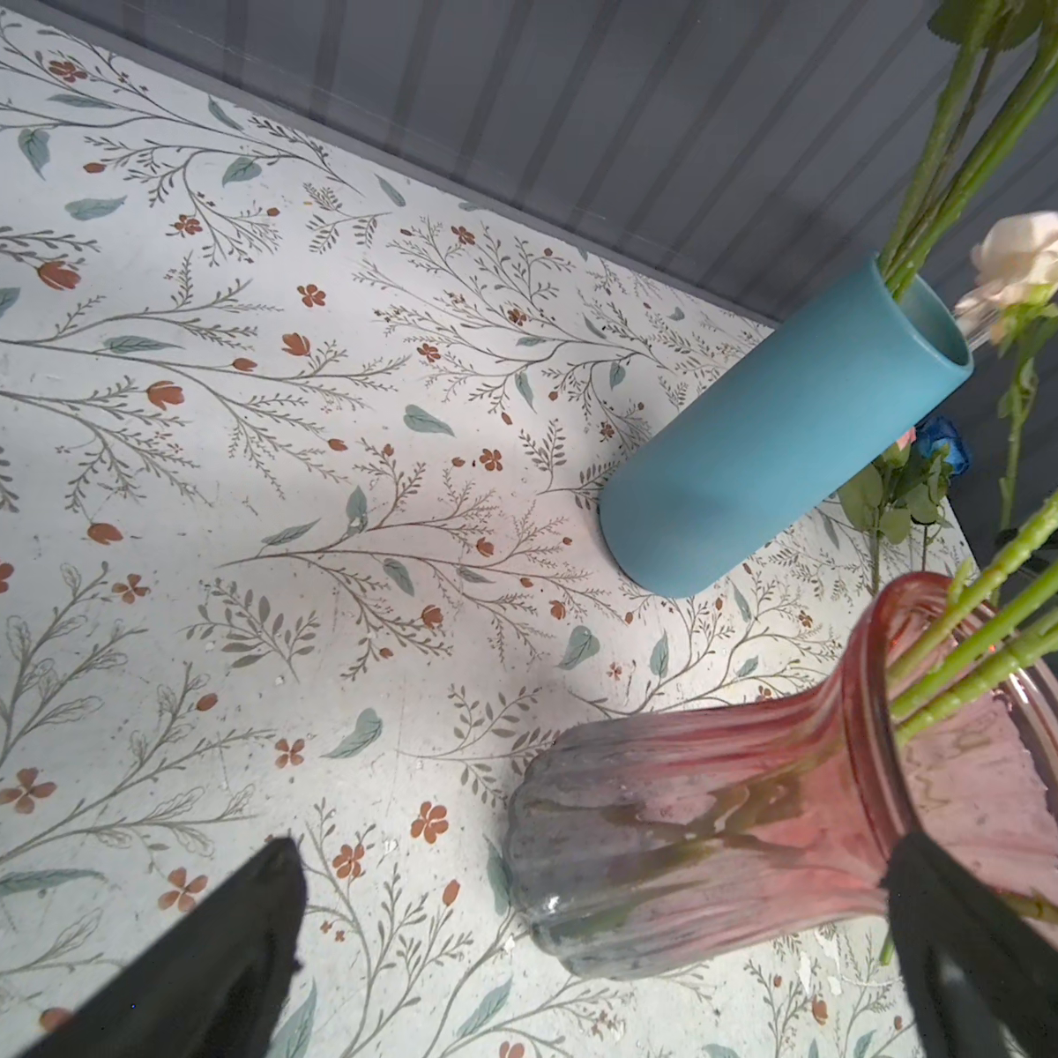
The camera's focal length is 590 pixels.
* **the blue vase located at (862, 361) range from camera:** 26 centimetres
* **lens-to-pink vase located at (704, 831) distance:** 20 centimetres
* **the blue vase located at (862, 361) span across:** 8 centimetres
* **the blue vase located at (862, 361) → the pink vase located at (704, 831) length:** 19 centimetres
